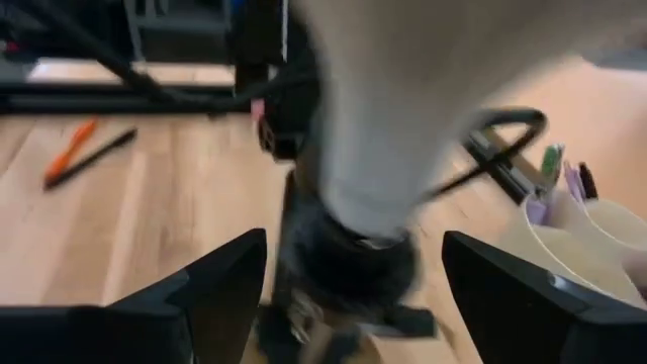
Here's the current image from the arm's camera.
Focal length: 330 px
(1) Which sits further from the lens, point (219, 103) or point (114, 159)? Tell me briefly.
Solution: The farther one is point (219, 103).
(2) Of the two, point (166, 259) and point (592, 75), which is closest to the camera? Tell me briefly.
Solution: Point (166, 259) is closest.
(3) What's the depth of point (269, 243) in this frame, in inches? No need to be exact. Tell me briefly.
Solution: It's about 15 in away.
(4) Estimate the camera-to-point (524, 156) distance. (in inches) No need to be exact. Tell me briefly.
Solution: 23 in.
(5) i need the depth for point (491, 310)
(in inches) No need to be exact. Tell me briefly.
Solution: 3 in or so.
